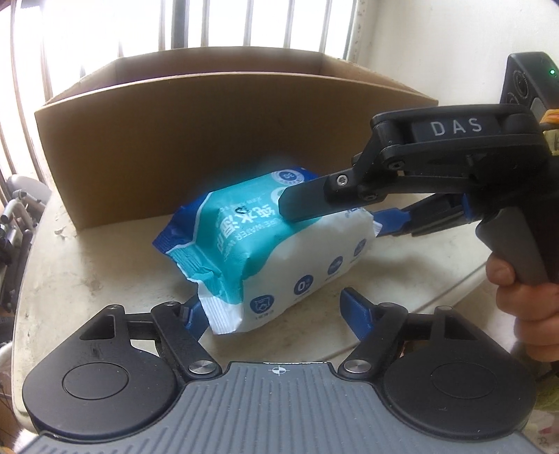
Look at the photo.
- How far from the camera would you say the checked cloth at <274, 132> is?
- Checked cloth not visible.
- In this picture, how far from the camera is the pale table at <87, 279>?
- 18.1 cm.
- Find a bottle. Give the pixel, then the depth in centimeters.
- Not visible.
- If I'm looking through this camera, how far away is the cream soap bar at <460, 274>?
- Not visible.
